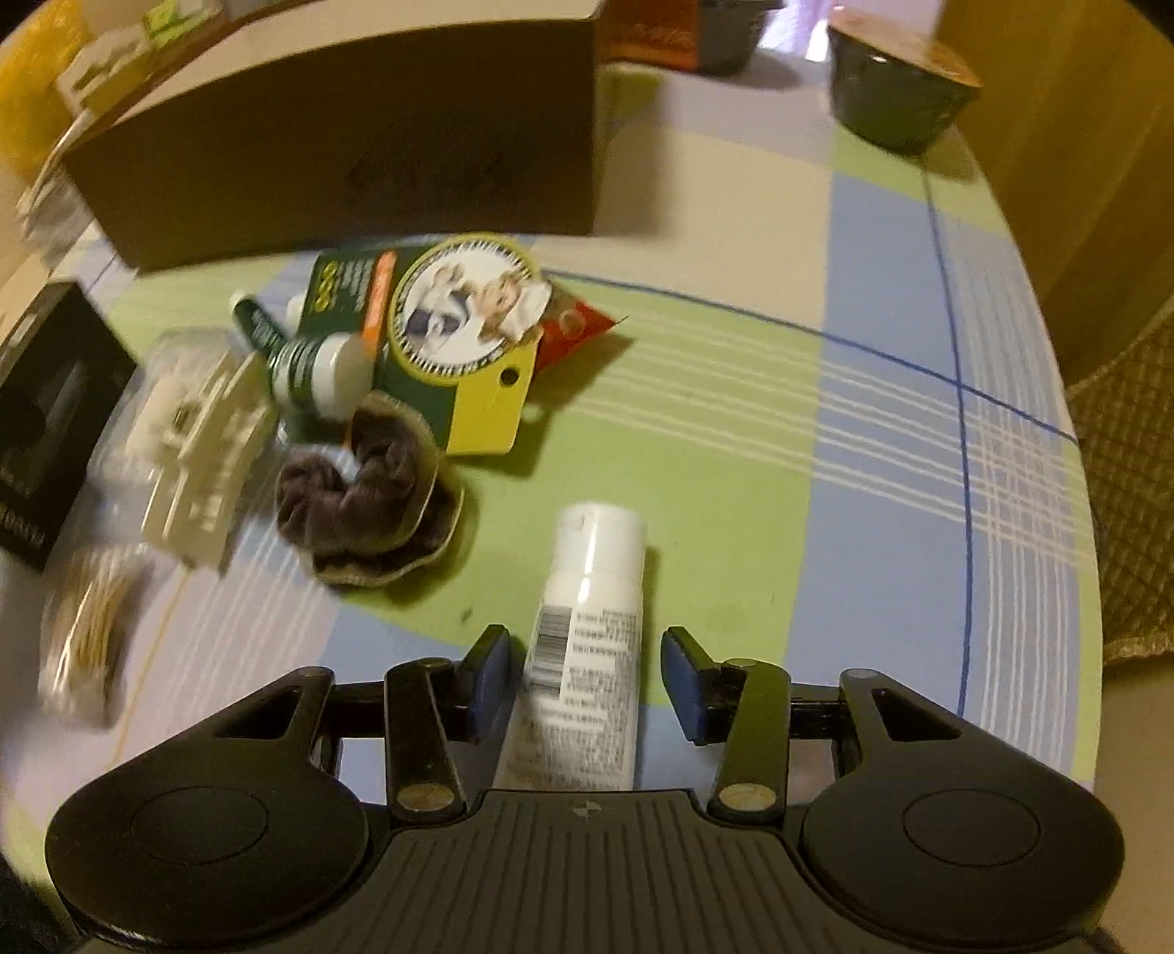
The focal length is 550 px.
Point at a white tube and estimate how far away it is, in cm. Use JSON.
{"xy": [587, 624], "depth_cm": 12.5}
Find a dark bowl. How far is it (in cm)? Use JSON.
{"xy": [904, 96], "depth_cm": 25.0}
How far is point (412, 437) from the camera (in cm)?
15.7
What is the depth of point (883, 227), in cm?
25.9
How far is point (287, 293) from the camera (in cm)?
24.2
